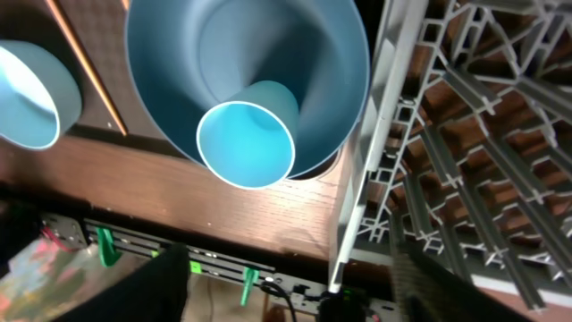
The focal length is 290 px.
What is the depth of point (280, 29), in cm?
24.7
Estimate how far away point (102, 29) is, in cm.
28.4
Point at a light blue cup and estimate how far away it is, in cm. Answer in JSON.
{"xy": [38, 70], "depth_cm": 28.1}
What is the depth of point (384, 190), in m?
0.304
